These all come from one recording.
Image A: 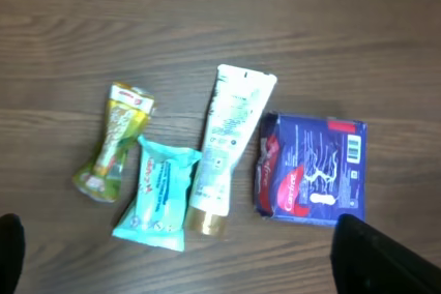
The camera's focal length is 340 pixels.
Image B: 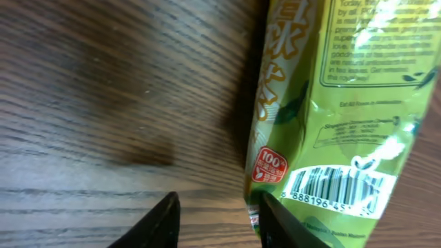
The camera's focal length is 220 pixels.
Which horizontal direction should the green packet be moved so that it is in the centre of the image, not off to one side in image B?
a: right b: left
b

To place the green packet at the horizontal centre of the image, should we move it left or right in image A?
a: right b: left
a

